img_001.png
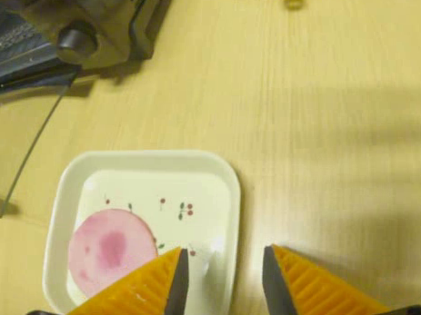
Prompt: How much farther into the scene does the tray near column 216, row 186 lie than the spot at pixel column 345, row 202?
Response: Roughly 31 millimetres

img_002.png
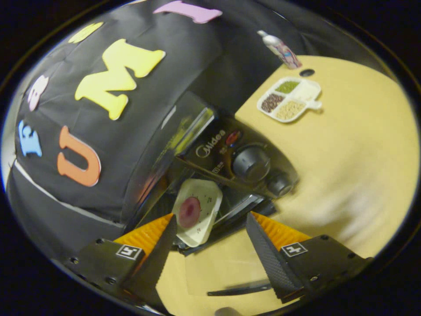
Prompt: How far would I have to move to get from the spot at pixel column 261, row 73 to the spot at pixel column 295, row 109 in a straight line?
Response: Roughly 295 millimetres

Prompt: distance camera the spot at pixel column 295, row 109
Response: Roughly 248 millimetres

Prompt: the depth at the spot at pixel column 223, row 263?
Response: Roughly 206 millimetres

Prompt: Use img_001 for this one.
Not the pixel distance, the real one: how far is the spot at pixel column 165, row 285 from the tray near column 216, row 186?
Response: Roughly 87 millimetres

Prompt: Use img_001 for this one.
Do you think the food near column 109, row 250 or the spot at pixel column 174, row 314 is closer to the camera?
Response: The spot at pixel column 174, row 314

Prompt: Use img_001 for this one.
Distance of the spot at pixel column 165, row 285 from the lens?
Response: Roughly 112 millimetres

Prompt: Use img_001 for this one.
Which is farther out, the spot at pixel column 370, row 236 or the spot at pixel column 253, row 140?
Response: The spot at pixel column 253, row 140

